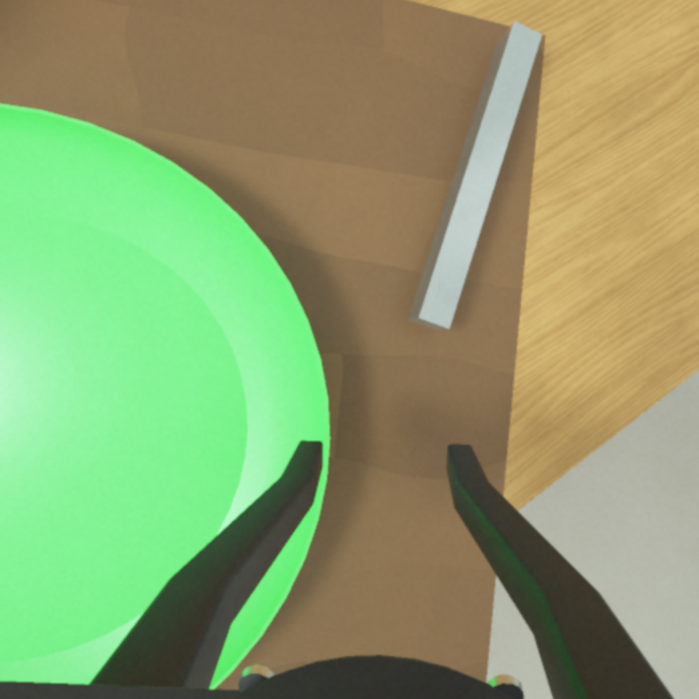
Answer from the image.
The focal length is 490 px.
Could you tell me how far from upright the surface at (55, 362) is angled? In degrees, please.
90°

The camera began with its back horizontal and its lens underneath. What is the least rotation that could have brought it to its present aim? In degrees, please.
9°

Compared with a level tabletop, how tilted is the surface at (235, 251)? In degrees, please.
39°

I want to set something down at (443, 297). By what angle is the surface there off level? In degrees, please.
0°

